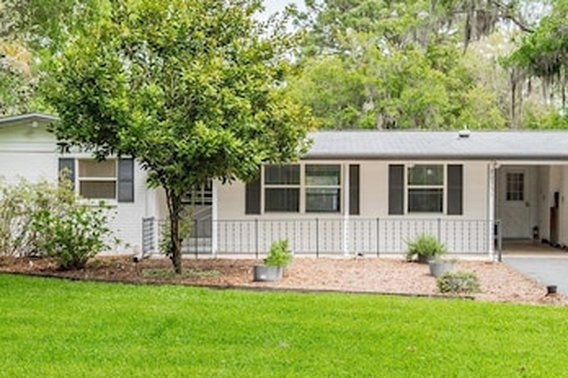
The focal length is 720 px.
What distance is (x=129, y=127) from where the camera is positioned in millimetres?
9860

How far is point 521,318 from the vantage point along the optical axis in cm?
740

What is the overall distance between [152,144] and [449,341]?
531 cm

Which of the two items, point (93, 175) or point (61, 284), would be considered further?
point (93, 175)

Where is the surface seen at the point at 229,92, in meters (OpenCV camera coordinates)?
(-0.75, -1.34, 10.00)

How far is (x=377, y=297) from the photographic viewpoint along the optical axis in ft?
28.7

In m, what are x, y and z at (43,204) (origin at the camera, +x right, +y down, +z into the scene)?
(-4.13, 0.27, 12.65)

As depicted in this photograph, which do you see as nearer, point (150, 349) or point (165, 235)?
point (150, 349)

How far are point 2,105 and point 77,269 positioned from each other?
32.6 ft

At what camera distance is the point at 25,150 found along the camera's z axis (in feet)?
47.2

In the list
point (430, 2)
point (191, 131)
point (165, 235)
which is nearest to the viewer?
point (191, 131)

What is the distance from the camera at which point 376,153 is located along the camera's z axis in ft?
44.4

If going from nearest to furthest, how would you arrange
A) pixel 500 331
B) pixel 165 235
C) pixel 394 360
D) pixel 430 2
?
1. pixel 394 360
2. pixel 500 331
3. pixel 165 235
4. pixel 430 2

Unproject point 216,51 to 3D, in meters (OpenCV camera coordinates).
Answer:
(-0.98, -2.02, 10.59)

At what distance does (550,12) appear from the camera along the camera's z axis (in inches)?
831

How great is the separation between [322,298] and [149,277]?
318cm

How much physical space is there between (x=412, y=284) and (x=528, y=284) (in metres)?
1.68

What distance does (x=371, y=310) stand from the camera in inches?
309

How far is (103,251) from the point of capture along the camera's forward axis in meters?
13.4

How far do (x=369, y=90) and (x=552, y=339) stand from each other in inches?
737

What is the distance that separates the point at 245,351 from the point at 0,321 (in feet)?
9.30

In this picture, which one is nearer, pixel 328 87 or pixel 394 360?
pixel 394 360

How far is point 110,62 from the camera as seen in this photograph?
390 inches
